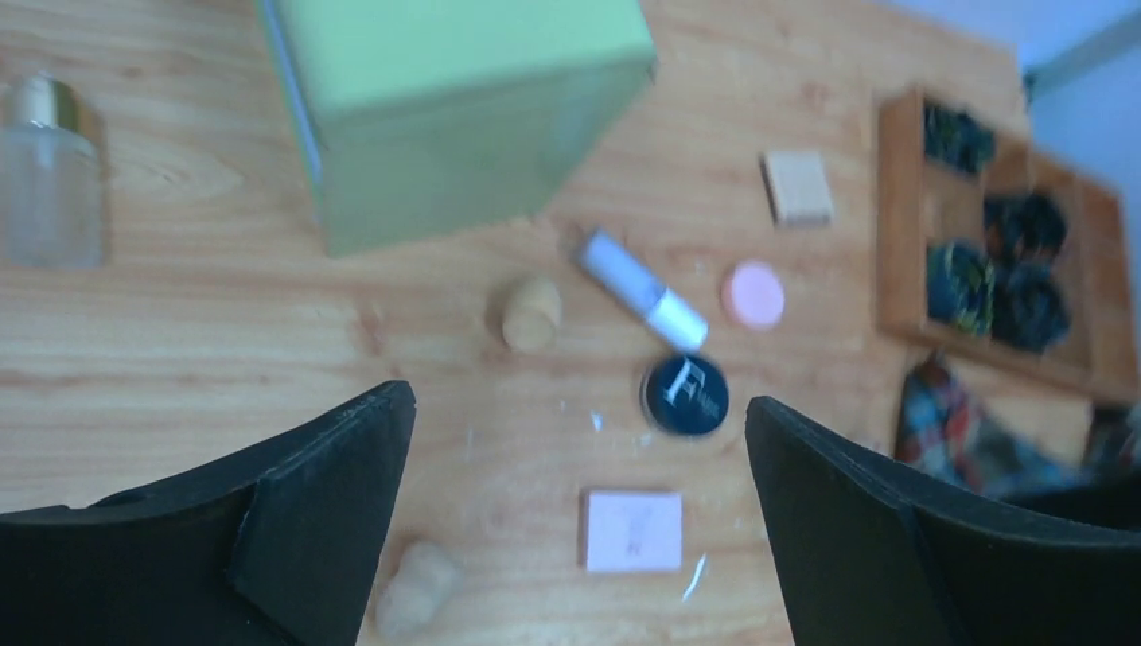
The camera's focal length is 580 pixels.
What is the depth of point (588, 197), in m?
0.46
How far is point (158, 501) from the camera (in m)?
0.07
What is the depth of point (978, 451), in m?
0.56
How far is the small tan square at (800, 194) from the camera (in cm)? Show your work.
Physical span ≈ 7.2 cm
Endpoints: (791, 150), (807, 225)
Span in the image = √((807 - 791)² + (225 - 150)²) = 77 px
Distance from the camera = focal length · physical span / span in the image = 580 · 7.2 / 77 = 54.2 cm
